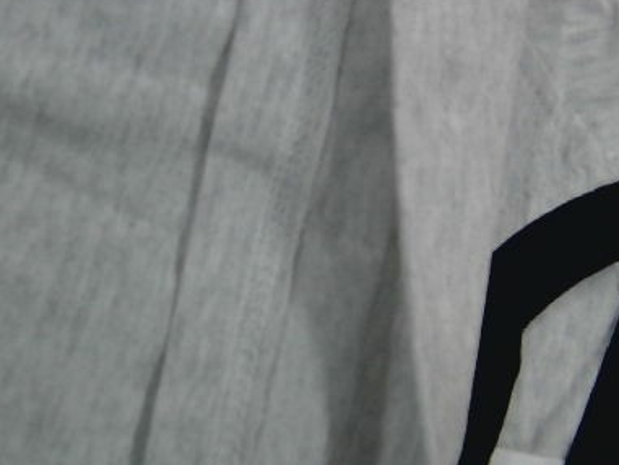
Input: Compute the depth of the surface at column 333, row 456 in camera coordinates.
Output: ~156 millimeters
Input: From where this photo was taken, how far away is the surface at column 372, row 153?
Output: ~162 millimeters
Input: Is the surface at column 548, row 355 more distant from the camera than 300 millimeters?
Output: no
Input: Give me the range from the camera to the surface at column 455, row 272.
Output: ~167 millimeters
